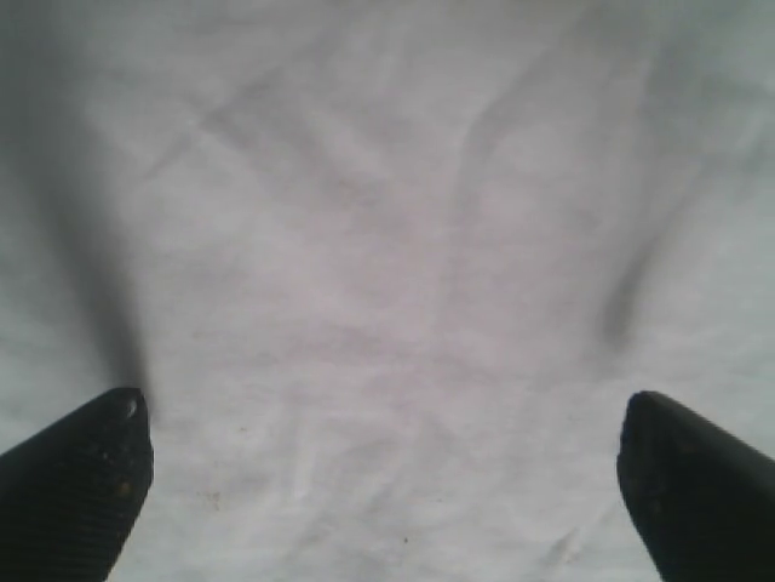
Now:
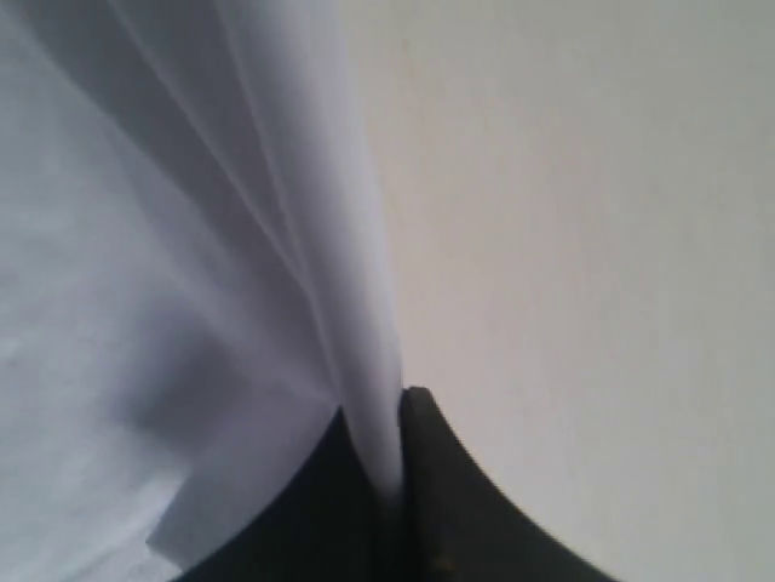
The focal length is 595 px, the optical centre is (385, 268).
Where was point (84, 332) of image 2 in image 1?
[256, 221]
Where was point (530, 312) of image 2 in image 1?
[771, 402]
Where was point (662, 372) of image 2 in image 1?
out of view
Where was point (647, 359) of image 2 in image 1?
out of view
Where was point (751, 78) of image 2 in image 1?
out of view
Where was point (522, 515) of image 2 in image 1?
on the gripper
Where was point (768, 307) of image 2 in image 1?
out of view
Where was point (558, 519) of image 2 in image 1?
out of view
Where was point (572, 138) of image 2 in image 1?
out of view
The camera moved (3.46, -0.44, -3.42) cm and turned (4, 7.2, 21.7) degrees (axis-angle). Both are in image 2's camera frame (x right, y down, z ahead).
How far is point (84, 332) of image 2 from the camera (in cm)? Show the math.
Match in image 1: (256, 221)
Lens distortion: small
Without the rotation = (256, 221) rotated by (-4, -7.2, -21.7) degrees = (176, 328)
Parallax in x = 176 − 84 = 92 px
Pixels from centre = 176 − 385 = -209 px
Depth = (focal length × move right − pixels from centre × move ahead) / parallax = (595 × 3.46 − (-209) × (-3.42)) / 92 = (2058.7 − 714.78) / 92 = 1343.92 / 92 = 14.6 cm
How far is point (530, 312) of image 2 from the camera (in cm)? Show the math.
Match in image 1: (771, 402)
Lens distortion: small
Without the rotation = (771, 402) rotated by (-4, -7.2, -21.7) degrees = (704, 304)
Parallax in x = 704 − 530 = 174 px
Pixels from centre = 704 − 385 = 319 px
Depth = (focal length × move right − pixels from centre × move ahead) / parallax = (595 × 3.46 − 319 × (-3.42)) / 174 = (2058.7 − (-1090.98)) / 174 = 3149.68 / 174 = 18.1 cm
